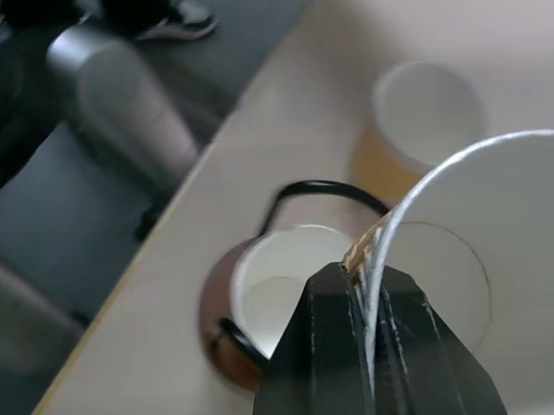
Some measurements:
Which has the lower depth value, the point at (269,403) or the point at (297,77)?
the point at (269,403)
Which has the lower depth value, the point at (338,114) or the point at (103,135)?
the point at (338,114)
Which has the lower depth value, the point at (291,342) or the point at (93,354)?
the point at (291,342)
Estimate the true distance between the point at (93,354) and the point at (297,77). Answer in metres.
0.241 m
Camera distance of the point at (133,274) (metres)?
0.299 m
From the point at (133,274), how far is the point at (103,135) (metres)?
0.204 m
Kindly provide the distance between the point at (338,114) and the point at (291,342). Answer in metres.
0.311 m
